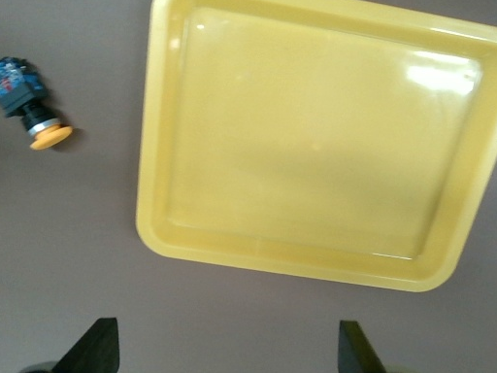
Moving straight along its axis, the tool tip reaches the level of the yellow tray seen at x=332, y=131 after 22.2 centimeters.
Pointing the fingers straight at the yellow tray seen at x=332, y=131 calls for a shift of 8.8 centimeters to the right and 9.5 centimeters up.
